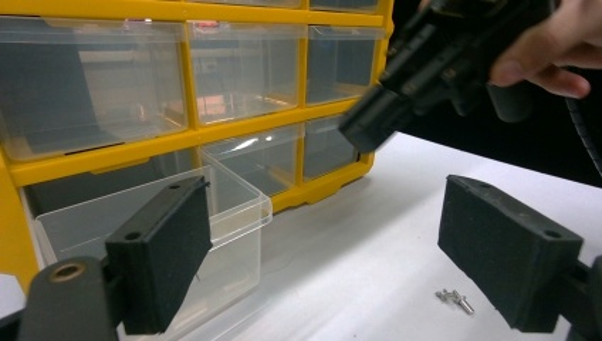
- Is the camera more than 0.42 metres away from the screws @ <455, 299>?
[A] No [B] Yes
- A
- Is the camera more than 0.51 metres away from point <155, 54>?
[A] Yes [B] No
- B
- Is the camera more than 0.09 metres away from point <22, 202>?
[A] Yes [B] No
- A
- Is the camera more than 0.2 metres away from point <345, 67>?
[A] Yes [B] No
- A
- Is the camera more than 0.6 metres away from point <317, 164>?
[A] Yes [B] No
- B
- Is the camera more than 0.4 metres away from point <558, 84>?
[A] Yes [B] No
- B
